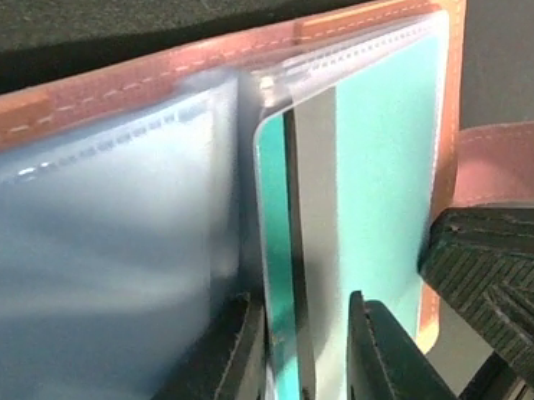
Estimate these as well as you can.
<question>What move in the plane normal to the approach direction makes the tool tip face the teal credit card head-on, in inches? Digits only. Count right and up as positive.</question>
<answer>[+0.3, +1.0]</answer>
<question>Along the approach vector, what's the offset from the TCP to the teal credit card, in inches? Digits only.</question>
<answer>0.6</answer>
